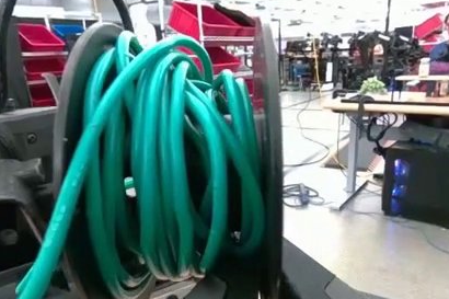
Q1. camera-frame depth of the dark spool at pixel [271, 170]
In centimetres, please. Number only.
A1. 7.9

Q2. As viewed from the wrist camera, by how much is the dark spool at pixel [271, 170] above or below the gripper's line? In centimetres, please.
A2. 3.0 up

